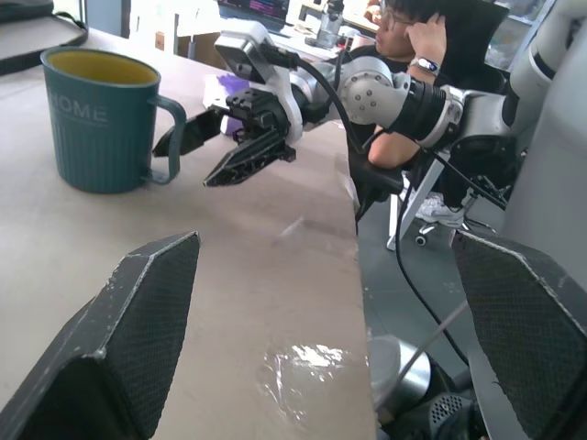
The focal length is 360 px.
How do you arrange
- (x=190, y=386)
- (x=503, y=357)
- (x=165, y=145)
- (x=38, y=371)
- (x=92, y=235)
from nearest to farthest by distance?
(x=38, y=371), (x=503, y=357), (x=190, y=386), (x=92, y=235), (x=165, y=145)

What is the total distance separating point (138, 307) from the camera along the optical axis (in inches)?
2.56

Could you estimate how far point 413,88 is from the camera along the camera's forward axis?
372mm

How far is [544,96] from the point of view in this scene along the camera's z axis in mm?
318

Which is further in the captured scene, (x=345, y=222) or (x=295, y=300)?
(x=345, y=222)

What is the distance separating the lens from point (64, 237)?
25.3cm

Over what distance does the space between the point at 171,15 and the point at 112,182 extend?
978 millimetres

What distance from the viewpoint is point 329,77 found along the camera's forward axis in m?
0.369

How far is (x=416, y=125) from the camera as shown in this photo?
1.264 feet

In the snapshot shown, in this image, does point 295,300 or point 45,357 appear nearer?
point 45,357

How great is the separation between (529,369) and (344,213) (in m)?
0.324

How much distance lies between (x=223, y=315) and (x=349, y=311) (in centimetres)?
9.8

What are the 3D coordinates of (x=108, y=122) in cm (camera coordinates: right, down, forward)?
(-13.9, -7.5, 27.0)

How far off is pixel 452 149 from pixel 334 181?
137 mm

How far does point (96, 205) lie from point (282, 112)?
17.6 centimetres

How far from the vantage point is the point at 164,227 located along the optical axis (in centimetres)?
28.9

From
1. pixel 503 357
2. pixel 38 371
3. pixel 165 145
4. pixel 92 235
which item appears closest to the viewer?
pixel 38 371

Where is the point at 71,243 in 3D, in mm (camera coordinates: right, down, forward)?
(-156, 15, 251)

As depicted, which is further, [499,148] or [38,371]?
[499,148]

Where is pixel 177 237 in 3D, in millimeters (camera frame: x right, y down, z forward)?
(-29, 4, 90)

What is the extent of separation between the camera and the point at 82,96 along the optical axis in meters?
0.255

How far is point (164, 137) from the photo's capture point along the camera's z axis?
0.338 metres

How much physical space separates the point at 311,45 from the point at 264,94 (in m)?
0.931
